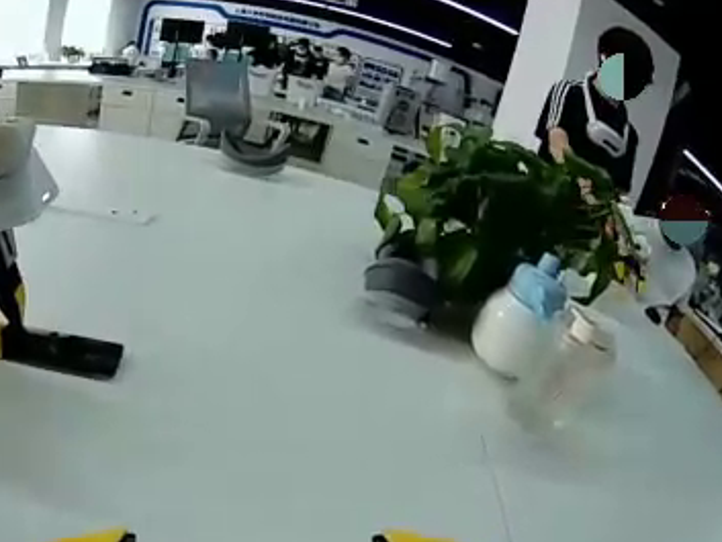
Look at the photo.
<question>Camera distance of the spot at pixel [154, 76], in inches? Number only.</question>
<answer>113.0</answer>
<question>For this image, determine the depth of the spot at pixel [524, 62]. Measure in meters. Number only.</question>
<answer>2.773</answer>
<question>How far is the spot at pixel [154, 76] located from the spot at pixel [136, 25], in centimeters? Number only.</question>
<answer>302.9</answer>
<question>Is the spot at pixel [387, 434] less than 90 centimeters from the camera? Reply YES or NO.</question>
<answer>YES</answer>
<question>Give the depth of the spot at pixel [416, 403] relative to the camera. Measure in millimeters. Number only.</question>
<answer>423</answer>
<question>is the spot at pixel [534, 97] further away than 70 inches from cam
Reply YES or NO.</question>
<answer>YES</answer>
